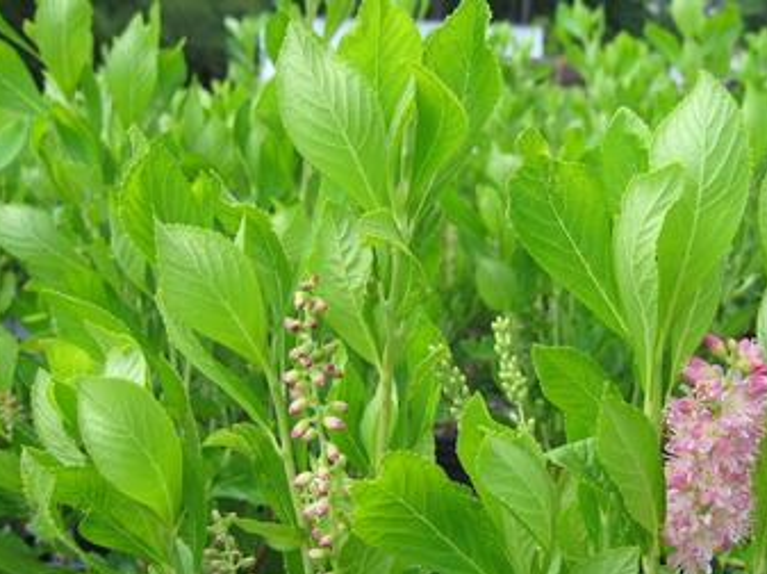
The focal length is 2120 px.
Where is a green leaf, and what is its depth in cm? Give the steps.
Pixel: (699, 208)
Opposite edges: (679, 365), (713, 78)
Apparent size = √((713 - 679)² + (365 - 78)²) = 289 px
Real size ≈ 8.7 cm
Depth = focal length × real size / apparent size = 2120 × 8.7 / 289 = 63.8 cm
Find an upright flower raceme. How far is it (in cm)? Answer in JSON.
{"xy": [315, 431], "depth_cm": 69.0}
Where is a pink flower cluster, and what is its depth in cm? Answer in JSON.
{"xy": [713, 452], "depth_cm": 65.2}
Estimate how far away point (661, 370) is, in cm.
66.7
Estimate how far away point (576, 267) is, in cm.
66.4
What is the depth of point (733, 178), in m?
0.637
